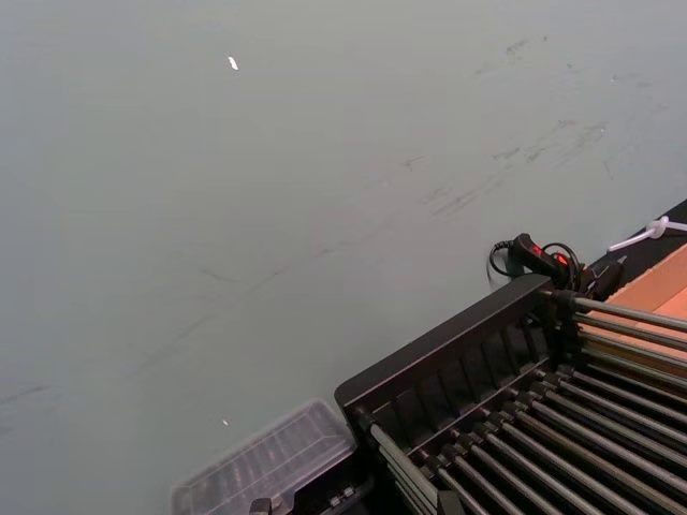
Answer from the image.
**Estimate the camera's range to pixel column 210, row 94.**
0.351 metres

**how much further back is pixel column 544, row 117 compared to pixel column 481, row 406**
0.095 metres

**Say the depth of pixel column 441, row 199.**
0.453 metres

**Identify the one closer to the camera: pixel column 613, row 184 or pixel column 139, row 144.**
Pixel column 139, row 144

**I'm wondering how far pixel column 544, row 117 is from pixel column 481, row 406.**
0.325 metres

